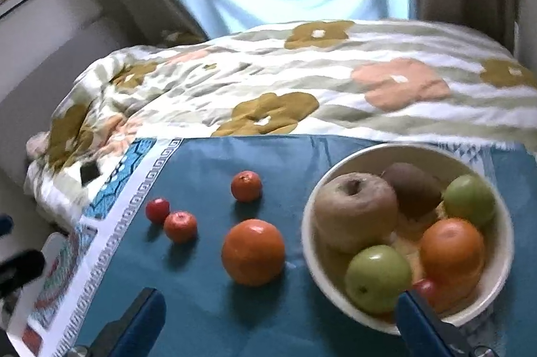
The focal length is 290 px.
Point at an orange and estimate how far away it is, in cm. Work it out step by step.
Position in the image: (254, 246)
Edges: (247, 285), (260, 219)
Size in pixels = sqrt((260 - 247)**2 + (285 - 219)**2) = 67 px
True size ~ 6.0 cm
Depth = focal length * true size / size in pixels = 290 * 6.0 / 67 = 26.0 cm
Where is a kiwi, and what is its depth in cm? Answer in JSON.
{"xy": [417, 189], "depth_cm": 24.7}
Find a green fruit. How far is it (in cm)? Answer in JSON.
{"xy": [377, 275], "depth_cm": 19.3}
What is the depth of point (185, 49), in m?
1.238
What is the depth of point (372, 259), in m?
0.200
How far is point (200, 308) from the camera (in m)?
0.272
